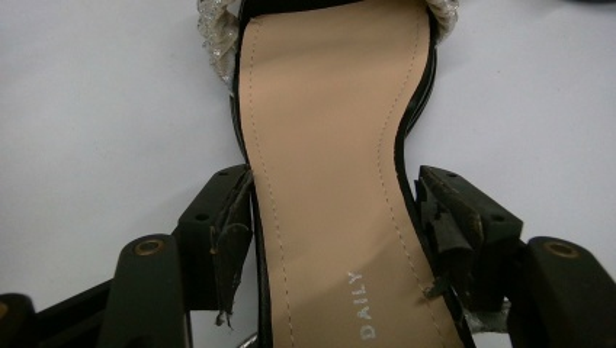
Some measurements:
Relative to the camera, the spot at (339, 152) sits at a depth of 9.1 cm.
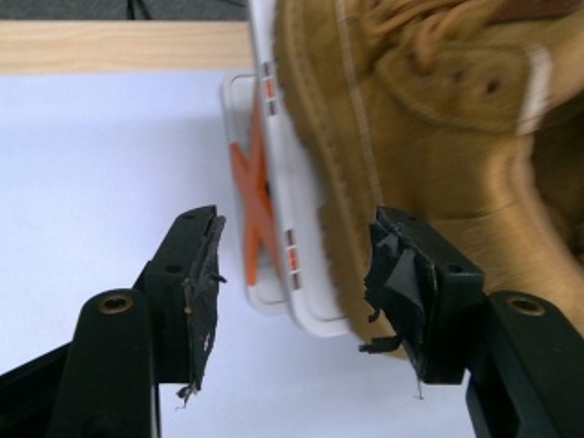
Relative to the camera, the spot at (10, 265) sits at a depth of 34.8 cm.
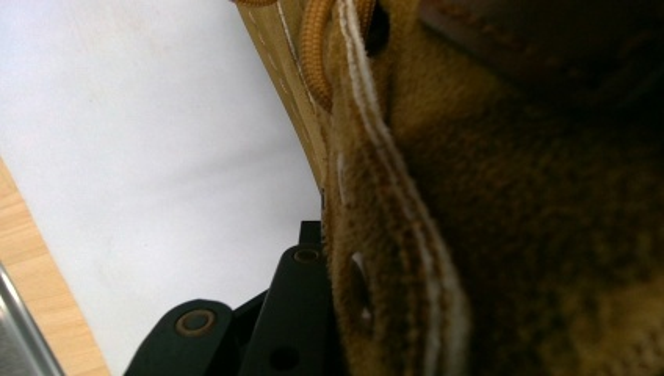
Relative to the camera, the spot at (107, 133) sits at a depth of 17.0 cm.
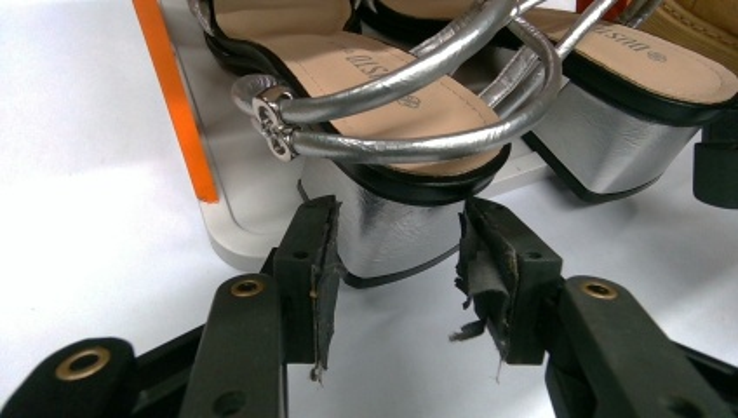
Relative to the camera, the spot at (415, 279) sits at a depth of 14.7 cm.
